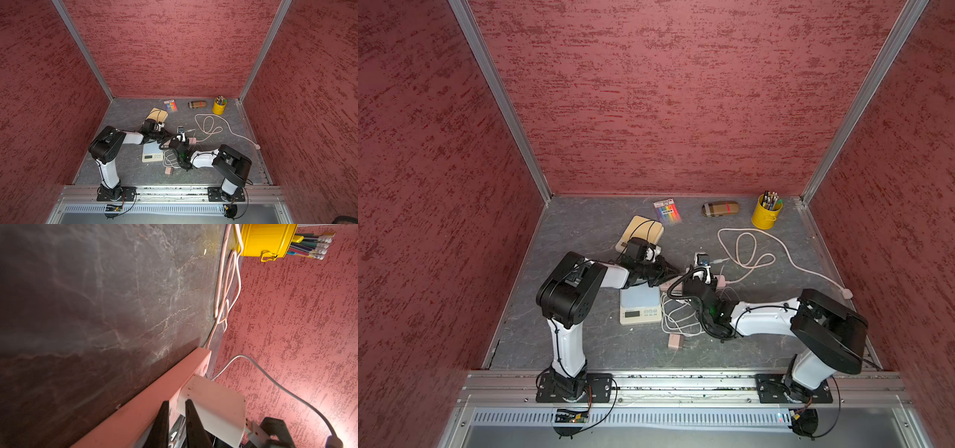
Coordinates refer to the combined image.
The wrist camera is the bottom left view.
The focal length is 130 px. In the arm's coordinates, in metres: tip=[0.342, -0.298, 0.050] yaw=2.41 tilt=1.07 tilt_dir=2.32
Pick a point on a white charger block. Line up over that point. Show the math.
White charger block: pixel (213, 408)
Where the gripper would land: (154, 392)
Offset right in the picture ≈ 0.020 m
Offset up in the picture ≈ -0.013 m
Picture right, in the arm's axes = (cos(yaw), sin(yaw)) = (cos(2.41), sin(2.41)) = (-0.744, 0.668)
Picture up, in the arm's axes = (-sin(yaw), cos(yaw)) = (-0.668, -0.744)
Move = offset right × picture right + offset up × picture up = 0.020 × (-0.744, 0.668) + (-0.013) × (-0.668, -0.744) = (-0.006, 0.023) m
New position = tip + move = (0.342, -0.298) + (-0.006, 0.023) = (0.336, -0.275) m
Length of the move = √((-0.006)² + 0.023²) = 0.024 m
Lined up already (within 0.02 m)? 0.024 ≥ 0.02, so no
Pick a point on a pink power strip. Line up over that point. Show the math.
Pink power strip: pixel (154, 388)
Where the gripper would land: (154, 392)
Offset right in the picture ≈ 0.006 m
Offset up in the picture ≈ -0.005 m (measured parallel to the ground, though from here the point appears above the landing spot)
Picture right, in the arm's axes = (cos(yaw), sin(yaw)) = (cos(2.41), sin(2.41)) = (-0.744, 0.668)
Picture up, in the arm's axes = (-sin(yaw), cos(yaw)) = (-0.668, -0.744)
Move = offset right × picture right + offset up × picture up = 0.006 × (-0.744, 0.668) + (-0.005) × (-0.668, -0.744) = (-0.001, 0.008) m
New position = tip + move = (0.342, -0.298) + (-0.001, 0.008) = (0.341, -0.290) m
Length of the move = √((-0.001)² + 0.008²) = 0.008 m
Lined up already (within 0.02 m)? 0.008 < 0.02, so yes
